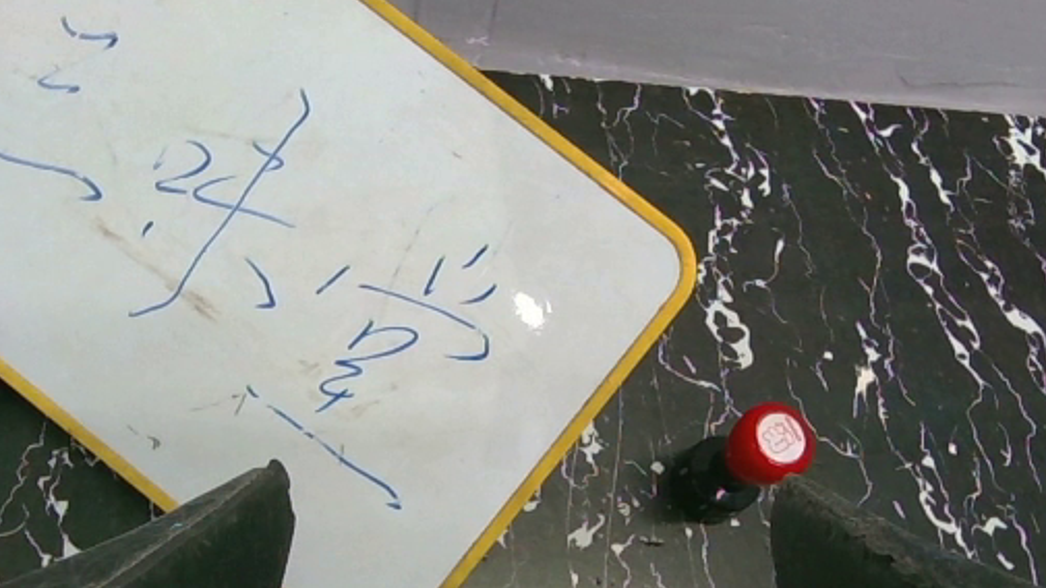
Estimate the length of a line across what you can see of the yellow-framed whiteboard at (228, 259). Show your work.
Real span ≈ 20.9 cm
Edge pixels: (83, 443), (413, 26)
Span in pixels = √((413 - 83)² + (443 - 26)²) = 532 px
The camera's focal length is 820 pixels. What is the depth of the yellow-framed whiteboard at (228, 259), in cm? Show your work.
Depth = focal length × real span / span in pixels = 820 × 20.9 / 532 = 32.2 cm
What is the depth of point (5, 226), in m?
0.319
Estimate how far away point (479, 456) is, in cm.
31.0
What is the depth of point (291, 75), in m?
0.307
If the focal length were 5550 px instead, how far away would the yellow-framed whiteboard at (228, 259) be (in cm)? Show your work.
Depth = focal length × real span / span in pixels = 5550 × 20.9 / 532 = 218.0 cm
